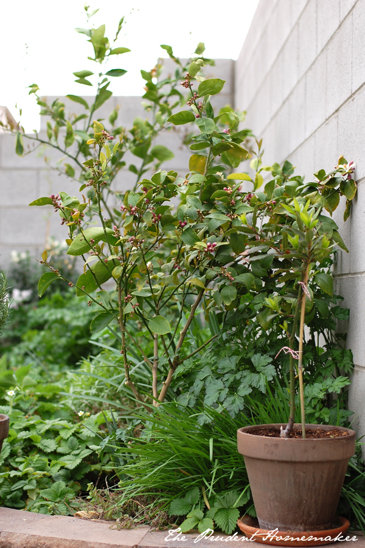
- Compared to 3 cm, is the green leaf near (85, 240) wider? Write 1 for yes and 0 for no.
- 1
- Before the grasp: does the terracotta pot near (295, 477) fit within a 10 cm grip aperture? Write 1 for yes and 0 for no.
- 0
- between the green leaf near (85, 240) and the potted tree near (301, 448) which is further from camera
- the green leaf
- Tell which of the clay pot rim near (298, 425) and the green leaf near (85, 240) is physically bigger.
- the clay pot rim
- Give me the depth of the terracotta pot near (295, 477). No need to be exact.
- 175 cm
- What's the real length of the potted tree near (301, 448), longest dimension? No need to be exact.
- 90 cm
